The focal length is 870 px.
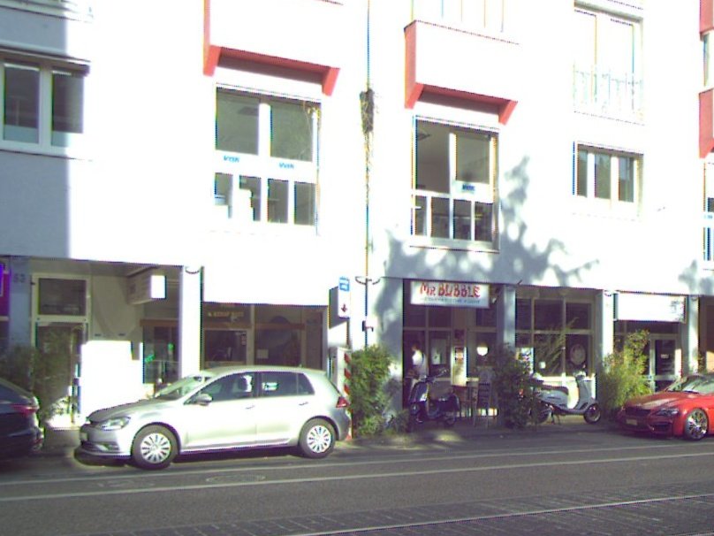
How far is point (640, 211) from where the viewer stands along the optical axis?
2076 centimetres

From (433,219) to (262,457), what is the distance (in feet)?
24.3

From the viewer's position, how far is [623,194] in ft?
69.6

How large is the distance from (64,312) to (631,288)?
12.8 metres

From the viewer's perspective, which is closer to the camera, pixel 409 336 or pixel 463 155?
pixel 463 155

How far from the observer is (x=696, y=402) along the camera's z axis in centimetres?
1760

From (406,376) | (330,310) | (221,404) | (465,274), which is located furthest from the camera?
(406,376)

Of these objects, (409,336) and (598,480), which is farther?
(409,336)

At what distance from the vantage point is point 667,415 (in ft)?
57.0

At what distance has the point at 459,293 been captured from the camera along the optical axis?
18554 millimetres

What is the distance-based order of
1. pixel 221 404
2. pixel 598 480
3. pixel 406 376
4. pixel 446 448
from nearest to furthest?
pixel 598 480 < pixel 221 404 < pixel 446 448 < pixel 406 376

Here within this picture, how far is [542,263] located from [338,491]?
34.8 ft

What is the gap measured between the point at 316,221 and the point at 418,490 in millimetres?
8040

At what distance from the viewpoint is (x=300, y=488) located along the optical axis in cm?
1036

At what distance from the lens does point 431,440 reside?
1667cm

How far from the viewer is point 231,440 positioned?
13576 mm

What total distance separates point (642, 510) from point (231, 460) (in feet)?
24.8

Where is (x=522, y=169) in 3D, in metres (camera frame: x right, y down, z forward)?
(3.73, -2.11, 19.36)

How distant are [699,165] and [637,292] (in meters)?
3.46

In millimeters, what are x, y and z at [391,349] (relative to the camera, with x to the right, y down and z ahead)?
(719, 1599, 17648)

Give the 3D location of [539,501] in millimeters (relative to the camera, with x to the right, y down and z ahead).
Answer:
(1819, 2234, 8409)

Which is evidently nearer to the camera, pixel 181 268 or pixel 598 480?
pixel 598 480

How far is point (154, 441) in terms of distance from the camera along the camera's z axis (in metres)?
13.0
